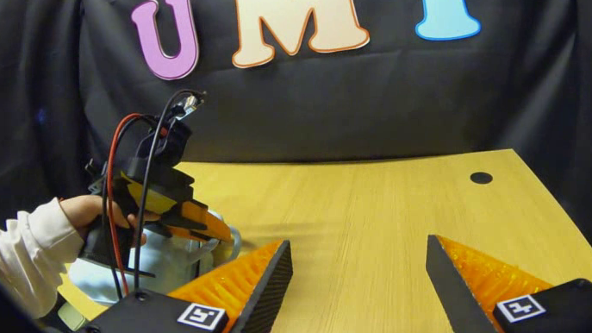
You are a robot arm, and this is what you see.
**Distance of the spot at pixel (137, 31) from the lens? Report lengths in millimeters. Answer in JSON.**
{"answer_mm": 748}

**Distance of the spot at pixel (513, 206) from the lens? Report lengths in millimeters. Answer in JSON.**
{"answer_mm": 428}

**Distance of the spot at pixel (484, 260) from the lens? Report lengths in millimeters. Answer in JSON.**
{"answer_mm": 103}

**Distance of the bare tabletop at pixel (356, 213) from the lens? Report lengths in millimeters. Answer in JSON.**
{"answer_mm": 569}

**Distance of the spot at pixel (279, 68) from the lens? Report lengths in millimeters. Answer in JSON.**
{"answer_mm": 699}

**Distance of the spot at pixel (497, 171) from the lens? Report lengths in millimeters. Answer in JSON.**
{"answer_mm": 543}

